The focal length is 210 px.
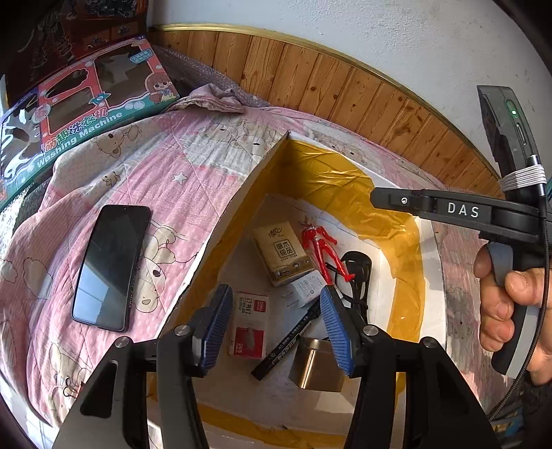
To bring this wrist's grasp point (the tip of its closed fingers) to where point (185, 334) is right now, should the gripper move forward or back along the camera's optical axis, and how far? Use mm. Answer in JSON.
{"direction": "back", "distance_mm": 57}

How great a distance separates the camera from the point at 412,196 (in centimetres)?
13.6

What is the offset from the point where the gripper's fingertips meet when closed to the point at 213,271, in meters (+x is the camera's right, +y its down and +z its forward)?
(-0.058, 0.000, 0.058)

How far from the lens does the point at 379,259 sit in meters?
0.325

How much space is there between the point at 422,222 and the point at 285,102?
492mm

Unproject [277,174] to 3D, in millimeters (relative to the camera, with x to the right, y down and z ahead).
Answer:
(2, -86, 298)

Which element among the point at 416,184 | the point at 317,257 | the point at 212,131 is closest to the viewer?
the point at 317,257

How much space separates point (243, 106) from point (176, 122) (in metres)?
0.214

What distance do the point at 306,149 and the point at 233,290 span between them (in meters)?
0.195

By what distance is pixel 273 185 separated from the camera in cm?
31.5

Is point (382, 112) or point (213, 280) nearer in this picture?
point (213, 280)

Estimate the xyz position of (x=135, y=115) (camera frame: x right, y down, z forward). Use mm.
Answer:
(-281, -237, 304)

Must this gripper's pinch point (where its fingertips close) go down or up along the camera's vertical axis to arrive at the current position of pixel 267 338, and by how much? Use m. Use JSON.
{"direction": "down", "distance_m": 0.082}

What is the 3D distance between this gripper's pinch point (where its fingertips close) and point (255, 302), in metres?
0.104

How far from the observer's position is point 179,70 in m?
0.421

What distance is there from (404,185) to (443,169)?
269 mm

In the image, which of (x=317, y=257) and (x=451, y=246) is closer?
(x=317, y=257)

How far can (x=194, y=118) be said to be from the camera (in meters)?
0.411

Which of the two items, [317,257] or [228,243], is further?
[317,257]

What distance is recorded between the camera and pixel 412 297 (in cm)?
21.1

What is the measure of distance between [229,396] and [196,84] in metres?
0.689

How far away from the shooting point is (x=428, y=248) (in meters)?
0.214

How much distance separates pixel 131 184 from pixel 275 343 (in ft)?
1.041

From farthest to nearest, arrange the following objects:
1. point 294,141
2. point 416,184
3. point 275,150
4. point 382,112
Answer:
point 416,184
point 382,112
point 294,141
point 275,150

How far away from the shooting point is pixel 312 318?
0.236 meters

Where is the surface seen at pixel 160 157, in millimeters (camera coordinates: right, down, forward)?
(-211, -140, 328)

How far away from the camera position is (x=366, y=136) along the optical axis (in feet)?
1.849
